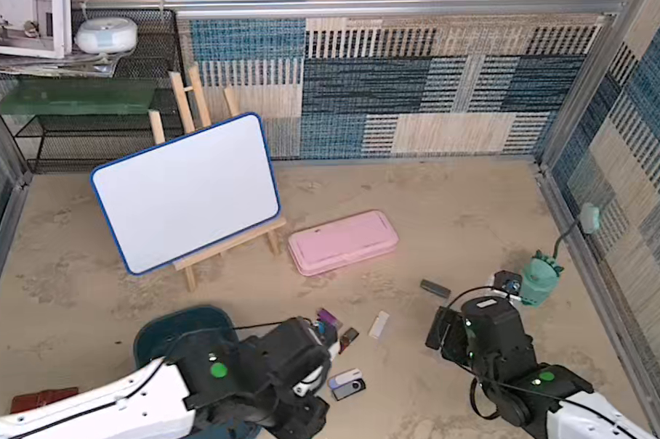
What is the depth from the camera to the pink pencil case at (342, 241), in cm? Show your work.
Opposite edges: (291, 256), (394, 226)
Real size ~ 21.4 cm
Size in the image = sqrt((394 - 291)**2 + (256 - 226)**2) = 107 px
Focal length ~ 550 px
Distance from the camera = focal length * real size / size in the image = 550 * 21.4 / 107 = 110.0 cm
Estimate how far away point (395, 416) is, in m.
0.879
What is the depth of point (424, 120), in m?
1.199
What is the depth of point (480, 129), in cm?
122.0
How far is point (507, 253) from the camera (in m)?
1.077
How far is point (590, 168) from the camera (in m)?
1.121
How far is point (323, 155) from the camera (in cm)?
126.8
